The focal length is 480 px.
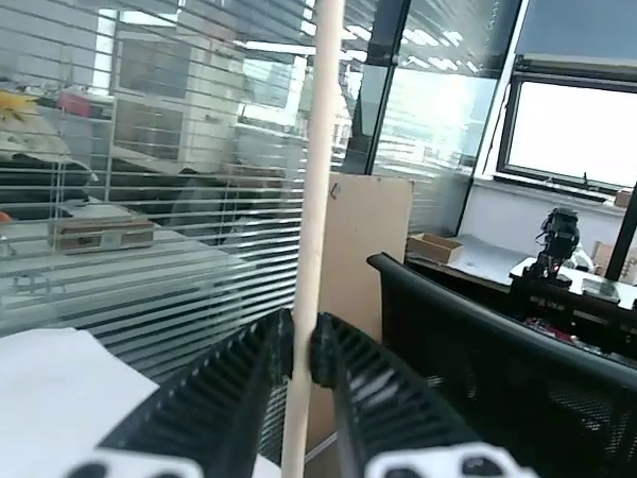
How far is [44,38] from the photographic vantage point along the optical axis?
1.921ft

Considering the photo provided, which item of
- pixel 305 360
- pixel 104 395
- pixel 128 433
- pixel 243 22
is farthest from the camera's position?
pixel 243 22

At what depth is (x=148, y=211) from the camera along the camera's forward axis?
76.9cm

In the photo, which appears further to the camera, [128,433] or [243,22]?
[243,22]

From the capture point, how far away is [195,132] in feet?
2.64

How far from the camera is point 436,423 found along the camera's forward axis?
8.9 cm

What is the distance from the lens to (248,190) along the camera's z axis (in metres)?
0.93

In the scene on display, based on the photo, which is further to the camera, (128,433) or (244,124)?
(244,124)

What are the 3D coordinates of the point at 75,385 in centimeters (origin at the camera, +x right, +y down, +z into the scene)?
(-27.1, 16.3, 53.8)

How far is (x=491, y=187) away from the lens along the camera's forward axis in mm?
2261

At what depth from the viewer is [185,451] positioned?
8.2cm

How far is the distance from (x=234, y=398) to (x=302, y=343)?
0.122 feet

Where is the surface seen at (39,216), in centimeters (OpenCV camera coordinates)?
(-37.1, -3.0, 64.4)

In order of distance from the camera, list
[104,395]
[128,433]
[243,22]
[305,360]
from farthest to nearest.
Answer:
1. [243,22]
2. [104,395]
3. [305,360]
4. [128,433]

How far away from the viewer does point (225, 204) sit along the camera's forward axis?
890mm

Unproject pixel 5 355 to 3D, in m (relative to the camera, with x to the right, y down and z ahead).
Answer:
(-0.368, 0.137, 0.566)

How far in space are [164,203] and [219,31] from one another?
0.29 m

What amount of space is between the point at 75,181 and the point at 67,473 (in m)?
0.68

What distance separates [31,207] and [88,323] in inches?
7.68

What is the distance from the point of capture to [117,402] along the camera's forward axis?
20.65 inches

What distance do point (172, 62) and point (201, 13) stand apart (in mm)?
90

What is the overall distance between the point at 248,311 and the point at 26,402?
522 mm

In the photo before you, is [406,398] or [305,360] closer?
[406,398]
